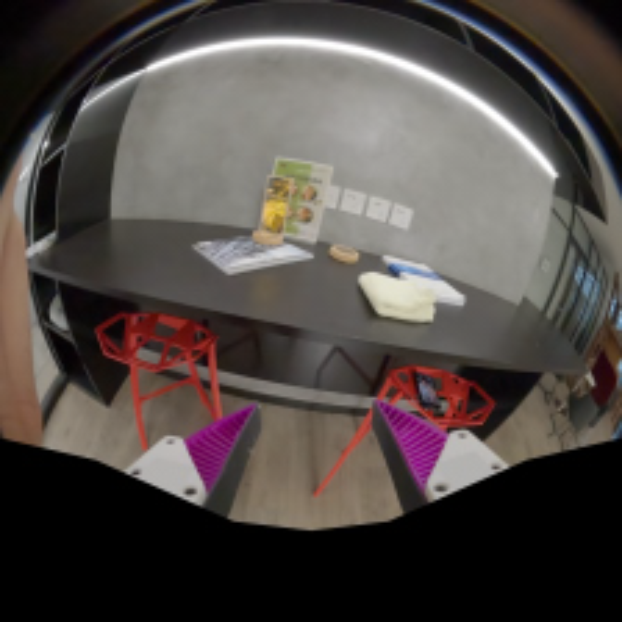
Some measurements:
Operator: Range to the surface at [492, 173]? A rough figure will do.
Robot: Around 0.73 m.
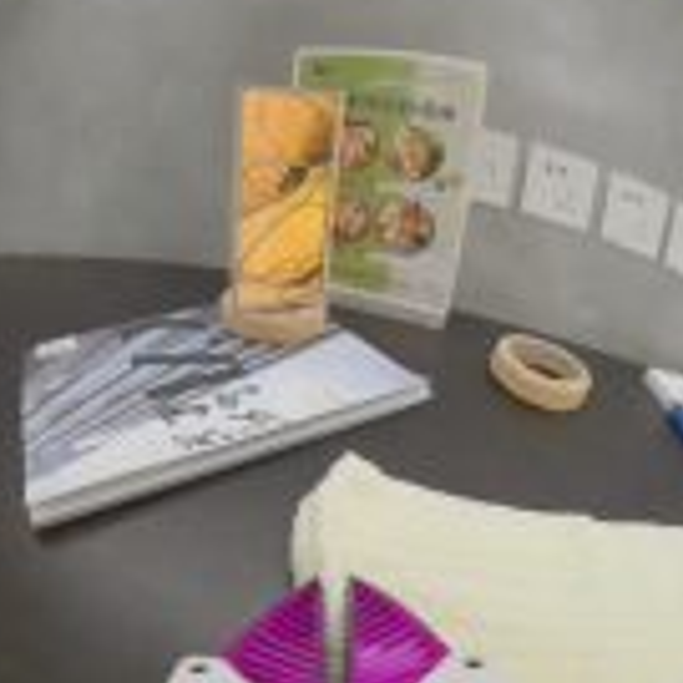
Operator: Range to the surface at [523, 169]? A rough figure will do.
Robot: Around 0.46 m.
